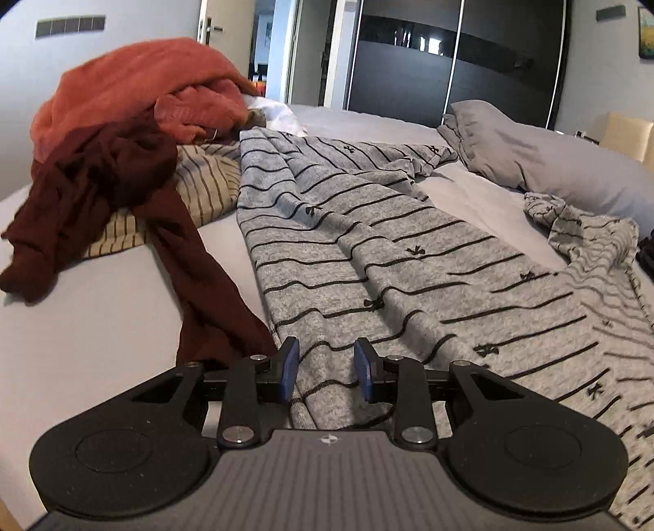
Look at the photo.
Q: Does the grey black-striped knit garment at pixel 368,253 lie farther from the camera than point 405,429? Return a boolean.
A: True
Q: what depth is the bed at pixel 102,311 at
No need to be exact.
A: That's 0.17 m.
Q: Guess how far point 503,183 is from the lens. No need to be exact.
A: 0.60 m, roughly.
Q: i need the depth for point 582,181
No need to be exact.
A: Somewhere near 0.54 m.
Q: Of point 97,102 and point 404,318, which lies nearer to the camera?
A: The closer one is point 404,318.
